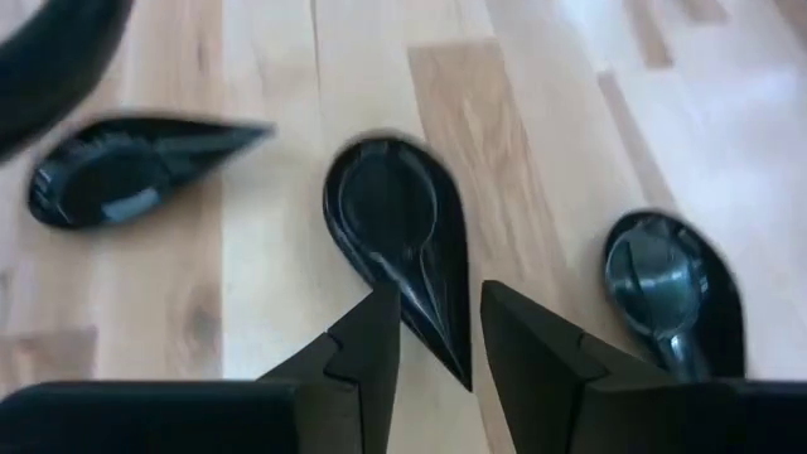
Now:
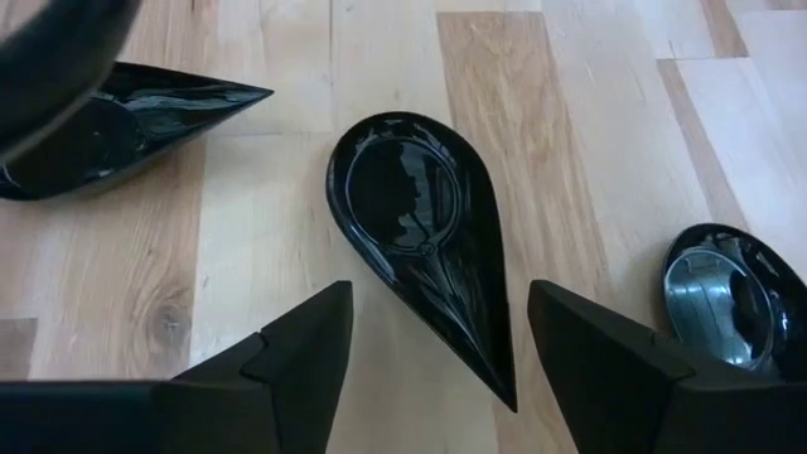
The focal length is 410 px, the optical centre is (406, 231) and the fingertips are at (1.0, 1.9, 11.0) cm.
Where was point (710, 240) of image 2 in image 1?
[641, 224]
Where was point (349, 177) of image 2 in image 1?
[341, 195]
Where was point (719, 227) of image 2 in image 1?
[648, 212]
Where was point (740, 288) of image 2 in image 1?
[669, 261]
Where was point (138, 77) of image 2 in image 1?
[160, 126]
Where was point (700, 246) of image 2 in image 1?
[633, 230]
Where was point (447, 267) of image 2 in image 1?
[421, 267]
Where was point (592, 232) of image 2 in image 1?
[547, 224]
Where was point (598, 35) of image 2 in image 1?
[546, 57]
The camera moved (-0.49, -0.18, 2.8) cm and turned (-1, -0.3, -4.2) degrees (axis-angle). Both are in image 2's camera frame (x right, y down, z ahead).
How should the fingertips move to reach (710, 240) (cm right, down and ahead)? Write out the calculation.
In image 1: (641, 224)
Lens distortion: small
With the camera's turn undone = (641, 224) rotated by (1, 0.3, 4.2) degrees = (644, 234)
Shift in x = 644 - 710 = -66 px
Pixels from centre = 644 - 406 = 238 px
Depth = (focal length * move right - pixels from centre * move ahead) / shift = (410 * (-0.49) - 238 * 2.8) / (-66) = (-200.9 - 666.4) / (-66) = -867.3 / (-66) = 13.1 cm
Right of the camera ~ 9.9 cm
Down from the camera ~ 0.3 cm
Offset = (right, down, depth) - fingertips = (9.9, 0.3, 13.1) - (1.0, 1.9, 11.0) = (8.9, -1.6, 2.1) cm
Would closing now pinch that exact spot? no
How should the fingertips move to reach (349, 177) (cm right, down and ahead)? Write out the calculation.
In image 1: (341, 195)
Lens distortion: small
With the camera's turn undone = (341, 195) rotated by (1, 0.3, 4.2) degrees = (346, 183)
Shift in y = 183 - 177 = 6 px, too small to triangulate
Depth ~ 12.1 cm
Right of the camera = (x - centre x) * depth / focal length = (349 - 406) * 12.1 / 410 = -1.7 cm
Down from the camera = (y - centre y) * depth / focal length = (177 - 231) * 12.1 / 410 = -1.6 cm
Offset = (right, down, depth) - fingertips = (-1.7, -1.6, 12.1) - (1.0, 1.9, 11.0) = (-2.7, -3.5, 1.1) cm
Would closing now pinch that exact spot? no
